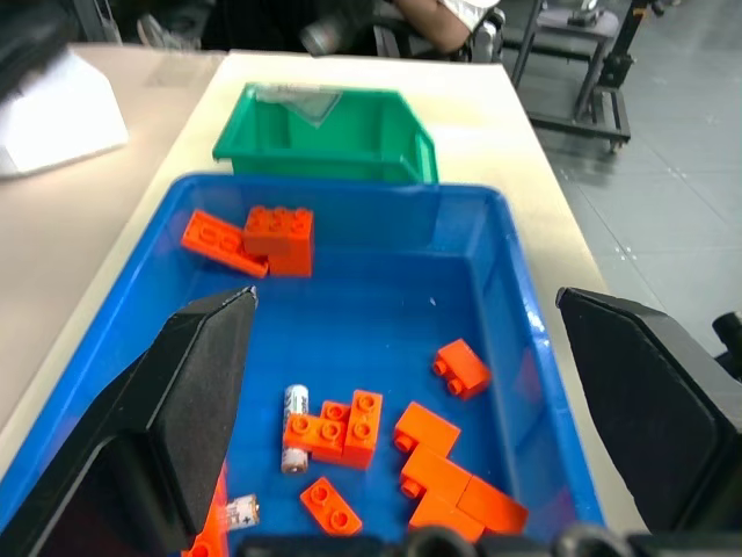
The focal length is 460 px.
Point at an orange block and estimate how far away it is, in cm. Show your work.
Pixel: (210, 237)
Edges: (187, 226), (267, 262)
Size in pixels = sqrt((267 - 187)**2 + (262 - 226)**2) = 88 px
Actual size ~ 5.8 cm
Distance from the camera = focal length * actual size / size in pixels = 460 * 5.8 / 88 = 30.3 cm
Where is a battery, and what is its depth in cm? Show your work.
Pixel: (244, 510)
Edges: (226, 514), (258, 509)
Size in pixels = sqrt((258 - 226)**2 + (514 - 509)**2) = 32 px
Actual size ~ 1.4 cm
Distance from the camera = focal length * actual size / size in pixels = 460 * 1.4 / 32 = 20.1 cm
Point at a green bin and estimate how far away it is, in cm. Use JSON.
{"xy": [372, 138], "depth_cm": 42.2}
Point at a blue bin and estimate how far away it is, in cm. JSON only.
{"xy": [421, 266], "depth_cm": 33.8}
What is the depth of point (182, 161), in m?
0.435
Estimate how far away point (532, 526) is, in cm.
20.4
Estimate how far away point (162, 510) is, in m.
0.065
